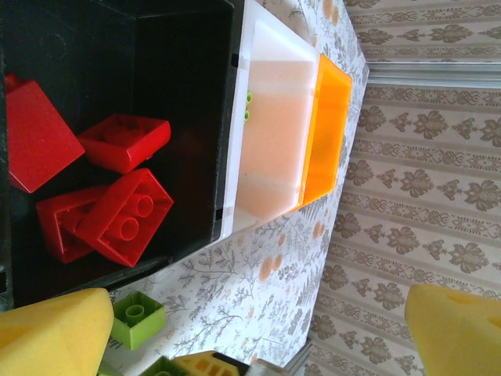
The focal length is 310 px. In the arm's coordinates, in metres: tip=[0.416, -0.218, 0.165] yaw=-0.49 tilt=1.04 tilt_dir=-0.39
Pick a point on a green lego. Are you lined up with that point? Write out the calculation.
Green lego: pixel (137, 317)
Where the gripper would land, going straight down: (45, 214)
Error right in the picture ≈ 0.038 m
Error up in the picture ≈ -0.100 m
Picture right, in the arm's axes = (cos(yaw), sin(yaw)) = (cos(-0.49), sin(-0.49)) = (0.882, -0.471)
Picture up, in the arm's axes = (-sin(yaw), cos(yaw)) = (0.471, 0.882)
Move = error right × picture right + error up × picture up = 0.038 × (0.882, -0.471) + (-0.100) × (0.471, 0.882) = (-0.014, -0.106) m
Goal = tip + move = (0.416, -0.218) + (-0.014, -0.106) = (0.402, -0.324) m
Length of the move = √((-0.014)² + (-0.106)²) = 0.107 m
Lined up (within 0.02 m)? 0.107 ≥ 0.02, so no
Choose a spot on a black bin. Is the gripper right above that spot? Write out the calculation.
Black bin: pixel (188, 117)
Where the gripper would land, going straight down: (45, 214)
Error right in the picture ≈ 0.074 m
Error up in the picture ≈ 0.040 m
Picture right, in the arm's axes = (cos(yaw), sin(yaw)) = (cos(-0.49), sin(-0.49)) = (0.882, -0.471)
Picture up, in the arm's axes = (-sin(yaw), cos(yaw)) = (0.471, 0.882)
Move = error right × picture right + error up × picture up = 0.074 × (0.882, -0.471) + 0.040 × (0.471, 0.882) = (0.084, 0.000) m
Goal = tip + move = (0.416, -0.218) + (0.084, 0.000) = (0.500, -0.218) m
Length of the move = √(0.084² + 0.000²) = 0.084 m
Lined up (within 0.02 m)? 0.084 ≥ 0.02, so no
